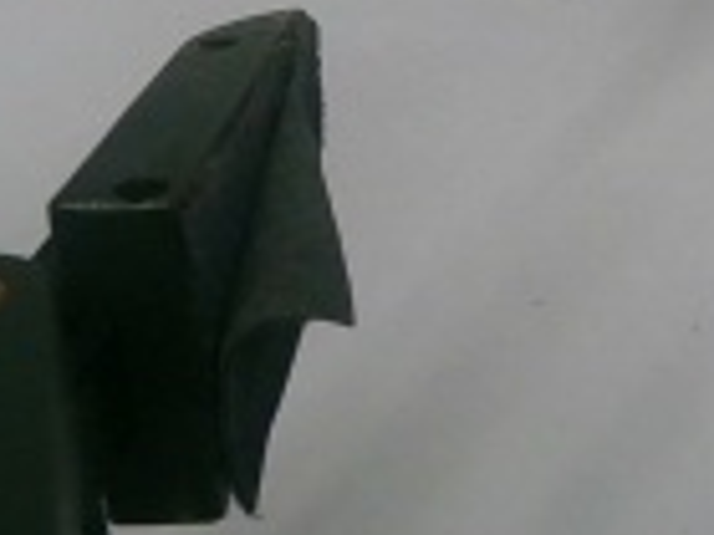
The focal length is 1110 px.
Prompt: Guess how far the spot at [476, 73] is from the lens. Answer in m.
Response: 0.204m

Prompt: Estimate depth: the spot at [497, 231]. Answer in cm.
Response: 19.3cm

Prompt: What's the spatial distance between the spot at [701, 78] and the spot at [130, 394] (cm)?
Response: 15.4cm

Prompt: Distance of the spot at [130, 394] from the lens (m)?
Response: 0.082m

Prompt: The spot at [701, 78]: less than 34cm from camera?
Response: yes

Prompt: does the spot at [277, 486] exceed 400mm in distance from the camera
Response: no

